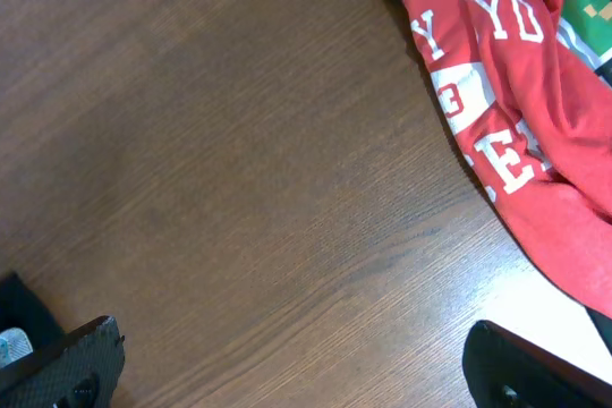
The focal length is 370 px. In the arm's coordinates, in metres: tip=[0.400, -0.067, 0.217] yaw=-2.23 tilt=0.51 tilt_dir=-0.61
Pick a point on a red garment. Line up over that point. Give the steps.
Red garment: at (533, 159)
Where the gripper would land: (300, 264)
Error right in the picture ≈ 0.192 m
Error up in the picture ≈ 0.088 m
Picture right, in the arm's axes = (cos(yaw), sin(yaw)) = (cos(-2.23), sin(-2.23)) = (-0.612, -0.790)
Picture up, in the arm's axes = (-sin(yaw), cos(yaw)) = (0.790, -0.612)
Move = error right · picture right + error up · picture up = 0.192 · (-0.612, -0.790) + 0.088 · (0.790, -0.612) = (-0.048, -0.206) m
New position = tip + move = (0.400, -0.067) + (-0.048, -0.206) = (0.352, -0.273) m
Length of the move = √((-0.048)² + (-0.206)²) = 0.212 m
Lined up to begin with (within 0.02 m)? 0.212 ≥ 0.02, so no
